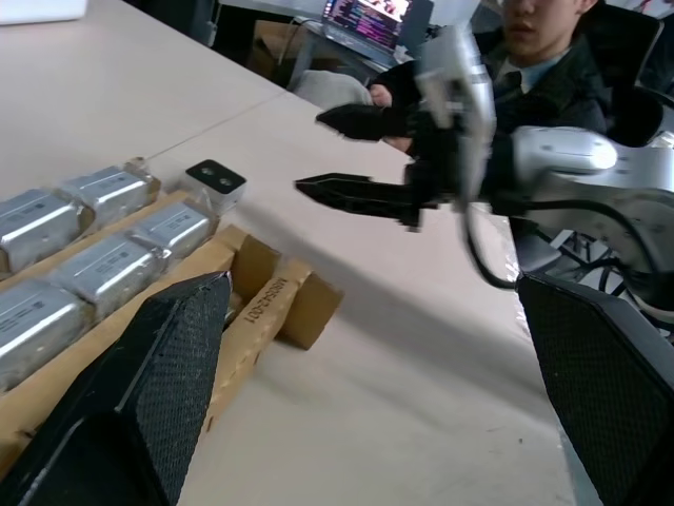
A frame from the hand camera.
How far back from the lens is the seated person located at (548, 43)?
approximately 865mm
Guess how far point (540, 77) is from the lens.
approximately 895mm
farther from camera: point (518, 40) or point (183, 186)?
point (518, 40)
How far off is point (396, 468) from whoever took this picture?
approximately 213mm
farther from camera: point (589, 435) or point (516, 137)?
point (516, 137)
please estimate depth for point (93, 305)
approximately 176mm
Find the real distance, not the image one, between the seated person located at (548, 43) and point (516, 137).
approximately 779mm
